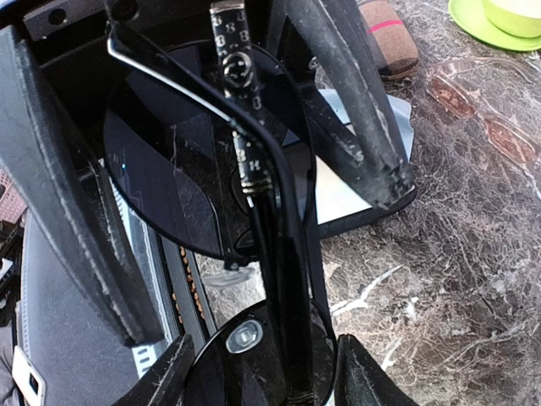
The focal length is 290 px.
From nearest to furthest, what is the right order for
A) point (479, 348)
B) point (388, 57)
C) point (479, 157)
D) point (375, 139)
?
point (375, 139) < point (479, 348) < point (479, 157) < point (388, 57)

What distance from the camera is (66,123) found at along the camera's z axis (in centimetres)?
6.4

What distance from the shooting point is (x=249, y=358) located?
7.6 centimetres

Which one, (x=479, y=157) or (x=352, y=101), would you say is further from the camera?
(x=479, y=157)

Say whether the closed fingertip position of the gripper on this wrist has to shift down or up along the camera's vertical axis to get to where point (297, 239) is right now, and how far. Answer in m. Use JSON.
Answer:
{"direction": "up", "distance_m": 0.043}

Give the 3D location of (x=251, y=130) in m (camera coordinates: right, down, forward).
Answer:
(-0.003, -0.017, 0.065)

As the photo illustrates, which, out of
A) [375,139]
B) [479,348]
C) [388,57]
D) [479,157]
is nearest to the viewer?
[375,139]

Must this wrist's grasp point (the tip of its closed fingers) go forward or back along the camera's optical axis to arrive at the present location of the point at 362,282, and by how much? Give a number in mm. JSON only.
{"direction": "forward", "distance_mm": 136}

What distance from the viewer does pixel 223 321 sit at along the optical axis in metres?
0.27

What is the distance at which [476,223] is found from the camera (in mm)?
202

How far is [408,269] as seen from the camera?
216mm

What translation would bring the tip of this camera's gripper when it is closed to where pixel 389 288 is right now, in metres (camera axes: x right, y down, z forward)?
(0.104, 0.018, 0.124)

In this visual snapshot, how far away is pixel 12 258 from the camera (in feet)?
1.78

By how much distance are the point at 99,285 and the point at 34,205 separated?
0.02 meters

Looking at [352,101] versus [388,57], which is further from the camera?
[388,57]

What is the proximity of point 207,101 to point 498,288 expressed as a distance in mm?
251

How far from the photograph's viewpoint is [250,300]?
0.27m

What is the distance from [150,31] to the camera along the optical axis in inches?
2.69

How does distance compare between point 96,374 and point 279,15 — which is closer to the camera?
point 279,15

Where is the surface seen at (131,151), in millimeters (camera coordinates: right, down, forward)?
(-42, -16, 85)

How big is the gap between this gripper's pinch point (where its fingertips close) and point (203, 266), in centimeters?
22.0

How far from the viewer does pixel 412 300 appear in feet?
0.67

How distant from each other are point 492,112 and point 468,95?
33 millimetres

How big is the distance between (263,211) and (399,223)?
0.20 meters

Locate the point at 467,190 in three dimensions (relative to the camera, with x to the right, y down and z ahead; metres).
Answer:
(0.183, -0.012, 0.215)

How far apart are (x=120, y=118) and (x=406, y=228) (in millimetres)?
229

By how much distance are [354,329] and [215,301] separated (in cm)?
13.9
